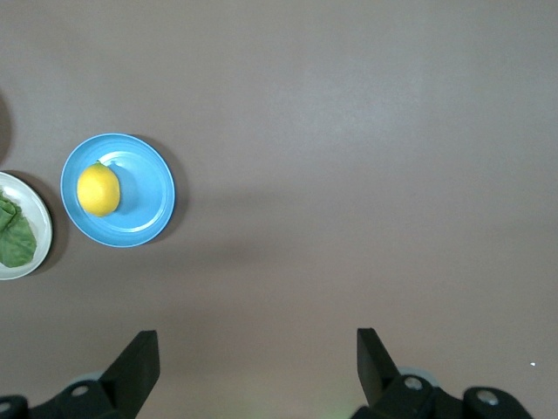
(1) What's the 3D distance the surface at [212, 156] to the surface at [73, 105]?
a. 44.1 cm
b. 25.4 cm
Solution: b
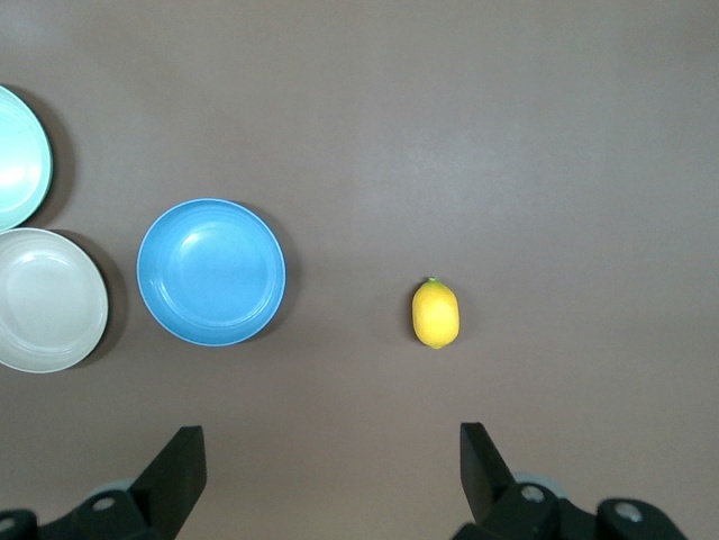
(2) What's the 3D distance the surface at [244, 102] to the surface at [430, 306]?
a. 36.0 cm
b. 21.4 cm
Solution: a
